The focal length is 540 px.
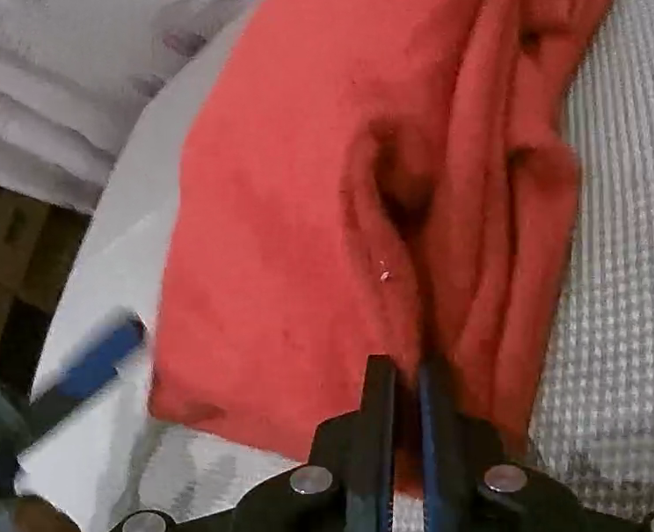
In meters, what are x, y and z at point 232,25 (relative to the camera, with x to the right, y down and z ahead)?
(-0.114, -0.268, 0.566)

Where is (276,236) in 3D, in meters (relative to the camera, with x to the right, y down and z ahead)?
(-0.016, -0.009, 0.168)

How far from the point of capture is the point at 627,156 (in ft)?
0.392

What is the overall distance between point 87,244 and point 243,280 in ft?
2.037

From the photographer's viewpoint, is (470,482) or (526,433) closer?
(470,482)

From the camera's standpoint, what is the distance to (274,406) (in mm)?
162

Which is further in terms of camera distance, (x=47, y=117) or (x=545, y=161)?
(x=47, y=117)

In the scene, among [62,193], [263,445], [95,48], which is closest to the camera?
[263,445]

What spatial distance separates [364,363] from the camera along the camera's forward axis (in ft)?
0.434

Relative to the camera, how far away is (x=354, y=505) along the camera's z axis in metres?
0.080

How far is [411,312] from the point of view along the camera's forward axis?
0.396ft

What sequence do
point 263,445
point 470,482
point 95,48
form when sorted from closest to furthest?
point 470,482, point 263,445, point 95,48

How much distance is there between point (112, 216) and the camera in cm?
63.2

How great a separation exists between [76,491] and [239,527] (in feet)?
1.213

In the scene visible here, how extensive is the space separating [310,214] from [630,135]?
0.289ft

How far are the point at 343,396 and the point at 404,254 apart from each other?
0.042 metres

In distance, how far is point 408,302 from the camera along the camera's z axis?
0.121 m

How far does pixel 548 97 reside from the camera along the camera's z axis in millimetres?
133

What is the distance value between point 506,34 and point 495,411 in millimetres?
96

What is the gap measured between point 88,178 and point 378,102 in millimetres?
1044

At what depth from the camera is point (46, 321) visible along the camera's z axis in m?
1.249

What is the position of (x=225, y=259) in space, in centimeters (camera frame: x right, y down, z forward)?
(-3.7, -0.2, 19.3)

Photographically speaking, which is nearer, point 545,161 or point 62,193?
point 545,161
